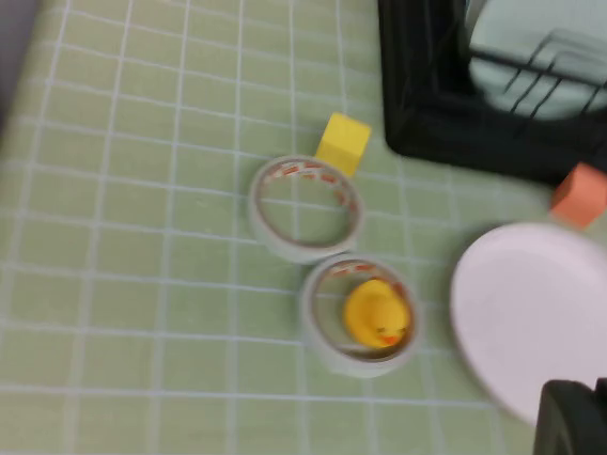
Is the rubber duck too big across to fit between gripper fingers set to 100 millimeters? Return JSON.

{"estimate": false}

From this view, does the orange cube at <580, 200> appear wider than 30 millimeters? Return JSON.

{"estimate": true}

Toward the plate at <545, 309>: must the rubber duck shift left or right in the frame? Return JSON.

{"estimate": "right"}

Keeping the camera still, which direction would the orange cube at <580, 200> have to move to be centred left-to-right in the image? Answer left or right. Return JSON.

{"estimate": "left"}

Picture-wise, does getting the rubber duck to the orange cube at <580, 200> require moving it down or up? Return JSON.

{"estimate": "up"}

